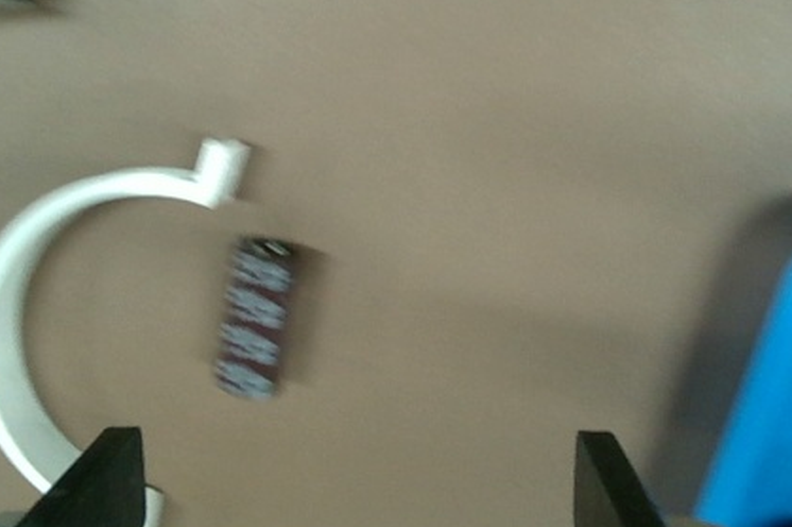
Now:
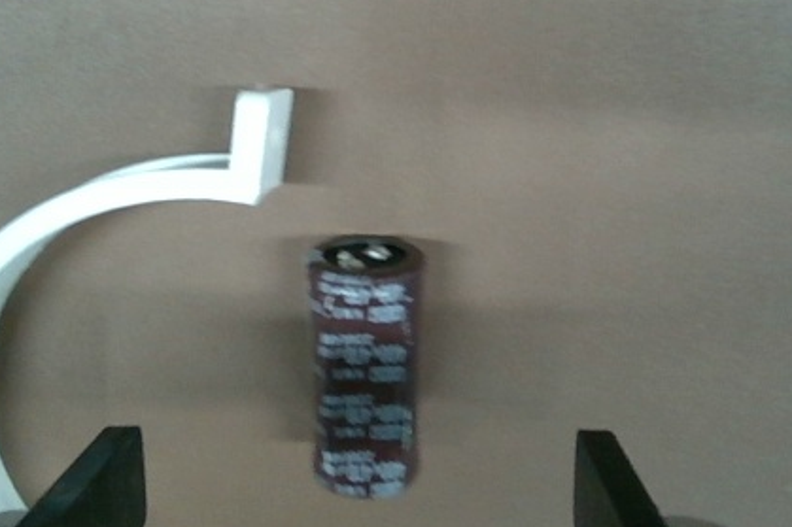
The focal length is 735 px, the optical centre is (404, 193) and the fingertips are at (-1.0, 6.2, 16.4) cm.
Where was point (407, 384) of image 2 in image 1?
[281, 331]
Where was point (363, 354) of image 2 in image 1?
[256, 306]
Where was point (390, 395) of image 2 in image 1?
[267, 334]
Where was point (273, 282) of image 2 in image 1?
[212, 256]
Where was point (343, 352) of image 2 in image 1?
[242, 301]
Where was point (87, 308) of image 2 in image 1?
[94, 255]
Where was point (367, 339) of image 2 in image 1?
[260, 297]
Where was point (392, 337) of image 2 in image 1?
[276, 300]
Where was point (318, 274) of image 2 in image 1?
[236, 252]
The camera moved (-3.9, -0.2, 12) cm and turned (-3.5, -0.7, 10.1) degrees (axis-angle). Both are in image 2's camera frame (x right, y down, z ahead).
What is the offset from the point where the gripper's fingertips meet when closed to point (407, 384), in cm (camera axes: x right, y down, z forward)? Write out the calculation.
Same point in image 1: (281, 331)
Lens distortion: small
Corrected for the turn = (281, 331) rotated by (3.5, 0.7, -10.1) degrees = (313, 303)
Disparity in x = 313 - 407 = -94 px
Pixels from centre = 313 - 404 = -91 px
Depth = (focal length * move right - pixels from centre * move ahead) / disparity = (735 * (-3.9) - (-91) * 12) / (-94) = (-2866.5 - (-1092)) / (-94) = -1774.5 / (-94) = 18.9 cm
Right of the camera = (x - centre x) * depth / focal length = (407 - 404) * 18.9 / 735 = 0.1 cm
Down from the camera = (y - centre y) * depth / focal length = (384 - 193) * 18.9 / 735 = 4.9 cm
From the fingertips = (right, down, depth) - fingertips = (0.1, 4.9, 18.9) - (-1.0, 6.2, 16.4) = (1.1, -1.3, 2.5) cm
Between the fingers? no
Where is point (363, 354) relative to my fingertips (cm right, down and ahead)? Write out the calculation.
Same point in image 1: (256, 306)
Lens distortion: small
Corrected for the turn = (256, 306) rotated by (3.5, 0.7, -10.1) degrees = (284, 284)
Disparity in x = 284 - 363 = -79 px
Pixels from centre = 284 - 404 = -120 px
Depth = (focal length * move right - pixels from centre * move ahead) / disparity = (735 * (-3.9) - (-120) * 12) / (-79) = (-2866.5 - (-1440)) / (-79) = -1426.5 / (-79) = 18.1 cm
Right of the camera = (x - centre x) * depth / focal length = (363 - 404) * 18.1 / 735 = -1.0 cm
Down from the camera = (y - centre y) * depth / focal length = (354 - 193) * 18.1 / 735 = 4.0 cm
From the fingertips = (right, down, depth) - fingertips = (-1.0, 4.0, 18.1) - (-1.0, 6.2, 16.4) = (0.0, -2.2, 1.7) cm
Between the fingers? no
